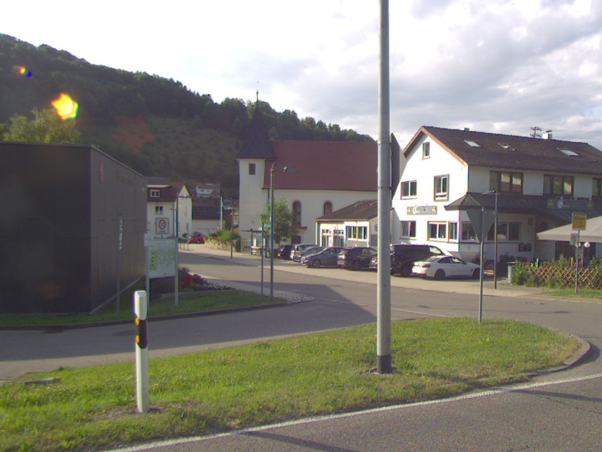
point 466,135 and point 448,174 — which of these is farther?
point 466,135

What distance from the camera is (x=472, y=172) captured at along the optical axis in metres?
34.5

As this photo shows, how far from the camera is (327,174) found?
223 ft

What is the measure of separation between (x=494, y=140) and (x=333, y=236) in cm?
1807

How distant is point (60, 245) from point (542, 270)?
2163 cm

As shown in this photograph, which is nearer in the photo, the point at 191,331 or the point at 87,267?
the point at 191,331

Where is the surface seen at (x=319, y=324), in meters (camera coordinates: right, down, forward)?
(0.50, 2.42, 13.45)

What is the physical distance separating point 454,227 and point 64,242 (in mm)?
22973

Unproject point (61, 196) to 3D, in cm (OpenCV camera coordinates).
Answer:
(-827, -97, 1912)

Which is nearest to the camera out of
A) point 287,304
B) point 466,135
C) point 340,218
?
point 287,304

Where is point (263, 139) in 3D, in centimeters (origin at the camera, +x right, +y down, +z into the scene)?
(-482, -1090, 7051)

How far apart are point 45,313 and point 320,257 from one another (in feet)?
81.7

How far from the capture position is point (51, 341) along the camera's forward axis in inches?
528

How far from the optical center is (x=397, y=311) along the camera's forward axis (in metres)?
14.9

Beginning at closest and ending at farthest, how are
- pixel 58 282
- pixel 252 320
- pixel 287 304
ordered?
pixel 252 320, pixel 287 304, pixel 58 282

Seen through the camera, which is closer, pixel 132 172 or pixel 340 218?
pixel 132 172

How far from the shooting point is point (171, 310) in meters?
17.2

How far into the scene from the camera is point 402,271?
32799 millimetres

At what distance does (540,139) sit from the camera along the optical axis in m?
41.8

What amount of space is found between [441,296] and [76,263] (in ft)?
42.9

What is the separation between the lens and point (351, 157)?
69643mm

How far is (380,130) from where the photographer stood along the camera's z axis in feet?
21.4

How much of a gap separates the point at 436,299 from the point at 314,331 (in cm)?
730
